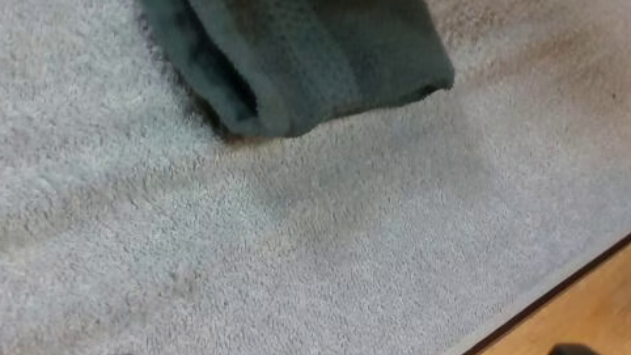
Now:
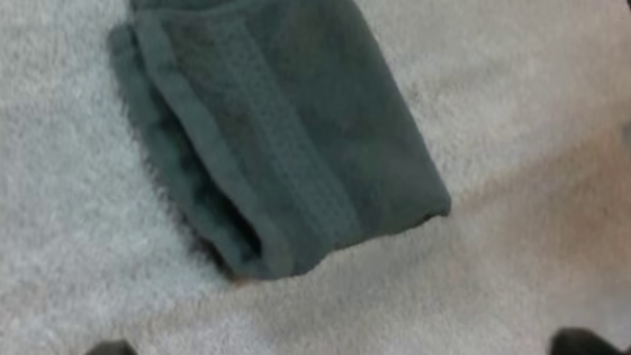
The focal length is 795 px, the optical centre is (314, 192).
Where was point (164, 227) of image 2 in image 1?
[159, 86]
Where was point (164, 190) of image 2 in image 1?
[159, 49]
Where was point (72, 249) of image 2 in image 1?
[65, 101]
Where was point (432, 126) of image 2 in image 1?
[439, 0]
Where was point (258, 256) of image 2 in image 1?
[254, 113]
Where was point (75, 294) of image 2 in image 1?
[68, 146]
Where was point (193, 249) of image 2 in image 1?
[188, 110]
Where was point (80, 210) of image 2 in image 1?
[72, 63]
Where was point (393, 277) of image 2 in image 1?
[393, 149]
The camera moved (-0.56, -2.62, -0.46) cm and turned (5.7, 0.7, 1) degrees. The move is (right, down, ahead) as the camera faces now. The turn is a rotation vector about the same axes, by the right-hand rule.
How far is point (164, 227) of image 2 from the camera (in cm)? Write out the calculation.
Same point in image 1: (159, 86)
Lens distortion: small
With the camera's turn undone = (159, 86) rotated by (-5.7, -0.7, -1) degrees = (149, 168)
Parallax in y = 168 − 227 = -59 px
Pixels from centre = 168 − 192 = -24 px
Depth = (focal length × move down − pixels from centre × move ahead) / parallax = (795 × (-2.62) − (-24) × (-0.46)) / (-59) = (-2082.9 − 11.04) / (-59) = -2093.94 / (-59) = 35.5 cm
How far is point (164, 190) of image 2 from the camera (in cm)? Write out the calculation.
Same point in image 1: (159, 49)
Lens distortion: small
With the camera's turn undone = (159, 49) rotated by (-5.7, -0.7, -1) degrees = (149, 132)
Parallax in y = 132 − 190 = -58 px
Pixels from centre = 132 − 192 = -60 px
Depth = (focal length × move down − pixels from centre × move ahead) / parallax = (795 × (-2.62) − (-60) × (-0.46)) / (-58) = (-2082.9 − 27.6) / (-58) = -2110.5 / (-58) = 36.4 cm
